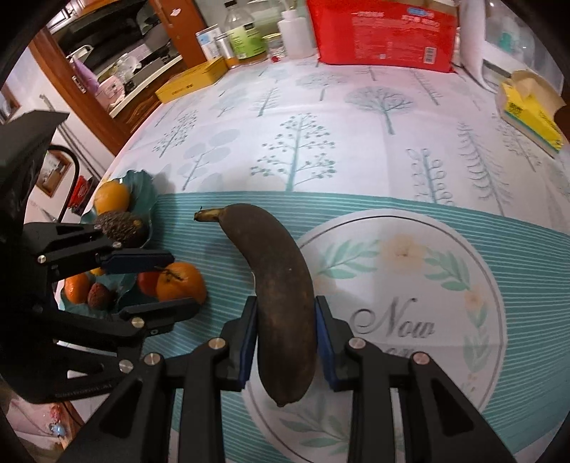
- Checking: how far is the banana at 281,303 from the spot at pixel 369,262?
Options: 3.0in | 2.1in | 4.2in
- 3.0in
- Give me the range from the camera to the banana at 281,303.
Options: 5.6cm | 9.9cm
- 9.9cm
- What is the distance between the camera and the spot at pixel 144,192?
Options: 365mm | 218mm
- 218mm
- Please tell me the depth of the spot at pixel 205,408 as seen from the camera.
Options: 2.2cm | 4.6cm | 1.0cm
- 4.6cm
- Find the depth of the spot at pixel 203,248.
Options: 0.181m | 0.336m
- 0.181m
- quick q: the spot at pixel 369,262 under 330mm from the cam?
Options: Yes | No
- Yes
